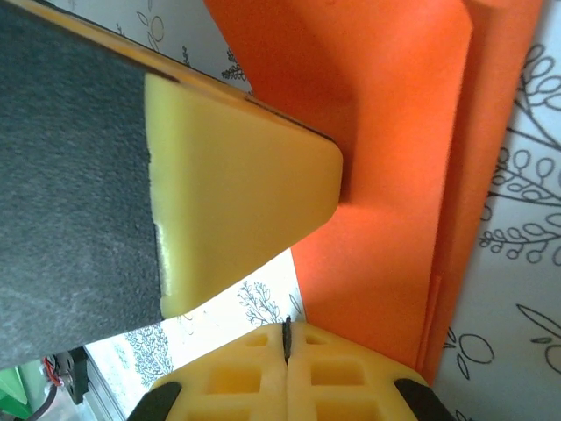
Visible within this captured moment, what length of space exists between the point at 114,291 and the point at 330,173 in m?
0.041

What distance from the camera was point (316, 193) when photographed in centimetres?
6.3

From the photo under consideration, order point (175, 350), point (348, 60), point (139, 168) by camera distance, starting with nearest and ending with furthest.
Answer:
point (139, 168) → point (348, 60) → point (175, 350)

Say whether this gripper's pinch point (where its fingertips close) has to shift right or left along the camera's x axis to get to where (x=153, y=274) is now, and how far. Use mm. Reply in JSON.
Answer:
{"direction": "left", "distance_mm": 19}

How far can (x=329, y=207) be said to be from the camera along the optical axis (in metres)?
0.068

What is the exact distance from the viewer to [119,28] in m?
0.122

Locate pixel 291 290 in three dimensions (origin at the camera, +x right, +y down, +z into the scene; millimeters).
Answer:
(2, 22, 92)

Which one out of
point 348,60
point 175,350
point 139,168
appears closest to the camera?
point 139,168

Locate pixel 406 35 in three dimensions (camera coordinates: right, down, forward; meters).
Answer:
(0.020, -0.029, 0.056)

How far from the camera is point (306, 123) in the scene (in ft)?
0.240

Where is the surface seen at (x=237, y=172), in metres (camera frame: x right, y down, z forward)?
(-0.006, -0.005, 0.049)

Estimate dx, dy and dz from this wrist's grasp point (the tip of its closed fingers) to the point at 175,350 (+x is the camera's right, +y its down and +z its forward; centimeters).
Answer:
(-4.9, 2.7, 5.9)

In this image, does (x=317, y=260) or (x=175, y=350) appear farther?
(x=175, y=350)

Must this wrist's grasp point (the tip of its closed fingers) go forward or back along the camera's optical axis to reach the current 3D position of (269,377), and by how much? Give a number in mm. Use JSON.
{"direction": "back", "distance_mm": 29}

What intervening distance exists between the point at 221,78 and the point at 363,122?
0.046 metres

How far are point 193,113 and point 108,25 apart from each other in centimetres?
11.7

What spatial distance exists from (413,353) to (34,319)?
0.215 ft

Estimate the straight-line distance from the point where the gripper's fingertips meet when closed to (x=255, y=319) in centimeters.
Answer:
1.6

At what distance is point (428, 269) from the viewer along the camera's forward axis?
63 millimetres

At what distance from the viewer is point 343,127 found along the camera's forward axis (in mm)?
68

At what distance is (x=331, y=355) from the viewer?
0.072 m

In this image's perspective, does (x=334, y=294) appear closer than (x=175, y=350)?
Yes

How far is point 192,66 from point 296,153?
61 millimetres

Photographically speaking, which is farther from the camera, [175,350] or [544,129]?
[175,350]

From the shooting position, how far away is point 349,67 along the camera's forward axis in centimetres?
6.4

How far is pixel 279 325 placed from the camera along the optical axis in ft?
0.285
